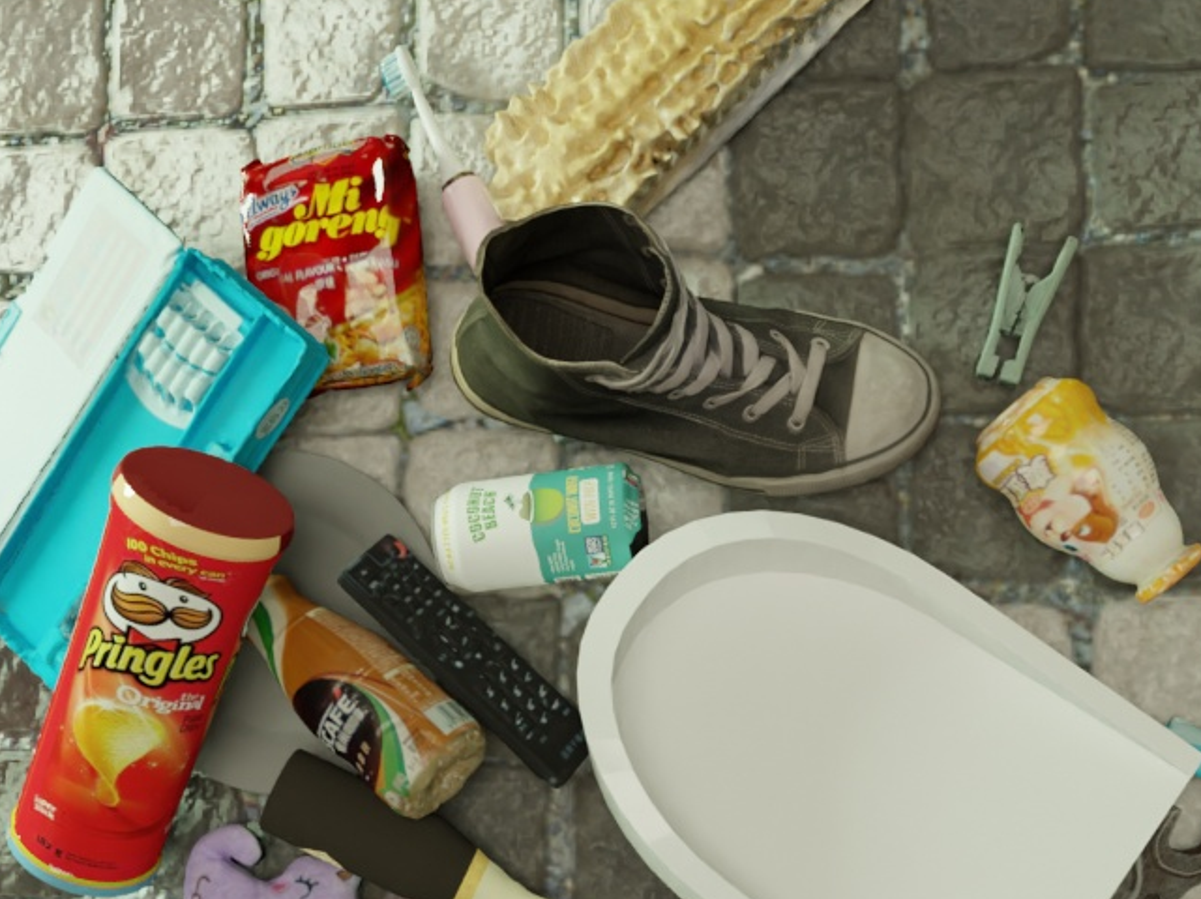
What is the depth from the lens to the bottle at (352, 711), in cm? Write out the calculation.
Edges: (255, 606), (462, 788)
True size parallel to the image plane ≈ 13.7 cm
Size in the image = √((462 - 255)² + (788 - 606)²) = 276 px
Focal length ≈ 1720 px
Depth = focal length · true size / size in the image = 1720 · 13.7 / 276 = 85.4 cm
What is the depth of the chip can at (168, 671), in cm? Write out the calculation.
Edges: (219, 457), (74, 893)
True size parallel to the image plane ≈ 22.4 cm
Size in the image = √((219 - 74)² + (893 - 457)²) = 459 px
Depth = focal length · true size / size in the image = 1720 · 22.4 / 459 = 83.9 cm
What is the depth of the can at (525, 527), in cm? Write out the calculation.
Edges: (431, 543), (646, 516)
True size parallel to the image plane ≈ 10.7 cm
Size in the image = √((646 - 431)² + (543 - 516)²) = 217 px
Depth = focal length · true size / size in the image = 1720 · 10.7 / 217 = 84.8 cm
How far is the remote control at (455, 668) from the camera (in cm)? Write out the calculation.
Edges: (360, 554), (581, 765)
True size parallel to the image plane ≈ 15.2 cm
Size in the image = √((581 - 360)² + (765 - 554)²) = 306 px
Depth = focal length · true size / size in the image = 1720 · 15.2 / 306 = 85.4 cm
